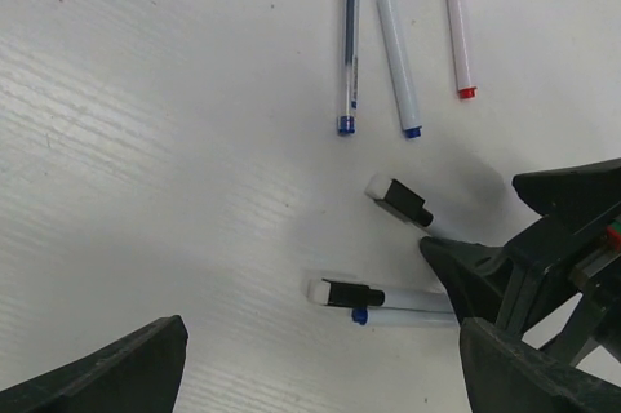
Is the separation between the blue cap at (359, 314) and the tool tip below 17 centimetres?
Yes.

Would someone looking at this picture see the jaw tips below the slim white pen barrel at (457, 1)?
Yes.

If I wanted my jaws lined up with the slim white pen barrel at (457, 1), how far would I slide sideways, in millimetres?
69 millimetres to the right.

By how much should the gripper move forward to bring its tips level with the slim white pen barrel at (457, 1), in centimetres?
~20.1 centimetres.

